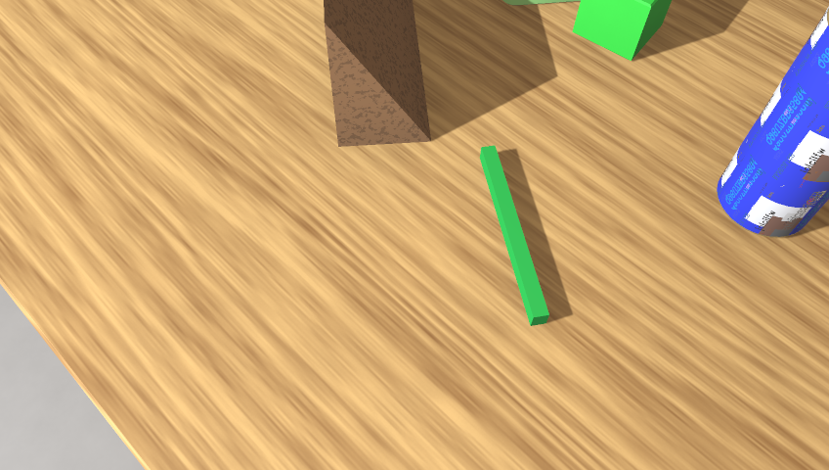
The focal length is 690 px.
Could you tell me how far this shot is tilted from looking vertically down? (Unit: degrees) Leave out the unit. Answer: 33
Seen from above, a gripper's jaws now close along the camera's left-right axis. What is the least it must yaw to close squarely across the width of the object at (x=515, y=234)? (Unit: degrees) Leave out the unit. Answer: 12
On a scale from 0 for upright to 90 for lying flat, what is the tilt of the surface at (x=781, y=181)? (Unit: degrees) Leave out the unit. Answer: 0
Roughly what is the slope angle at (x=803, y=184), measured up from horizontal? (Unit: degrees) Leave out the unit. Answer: 90
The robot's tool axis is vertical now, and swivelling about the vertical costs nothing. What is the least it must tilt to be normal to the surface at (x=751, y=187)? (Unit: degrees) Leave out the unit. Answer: 90
